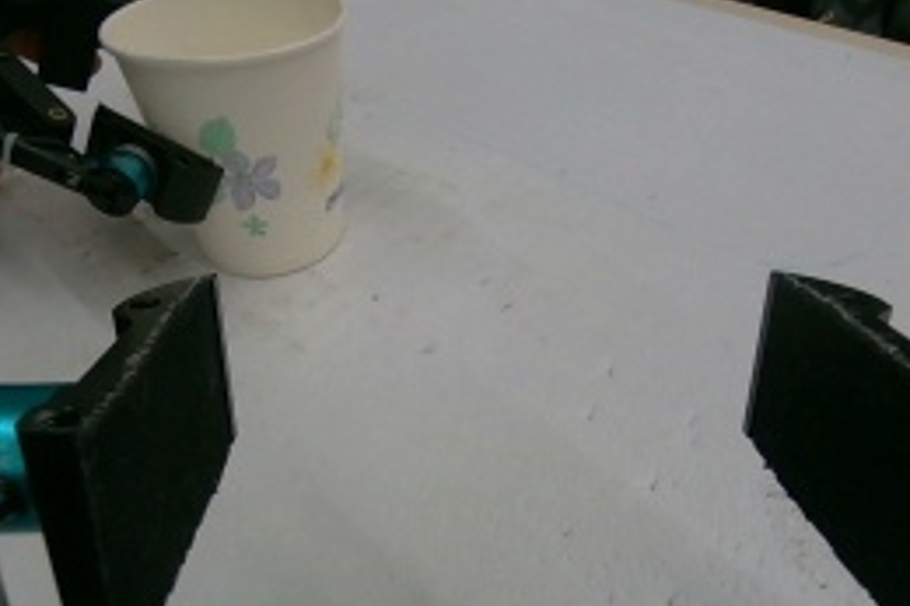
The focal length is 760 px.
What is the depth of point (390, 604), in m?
0.177
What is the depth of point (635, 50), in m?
0.392
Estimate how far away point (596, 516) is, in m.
0.193
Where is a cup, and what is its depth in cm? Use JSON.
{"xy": [232, 22], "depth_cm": 25.5}
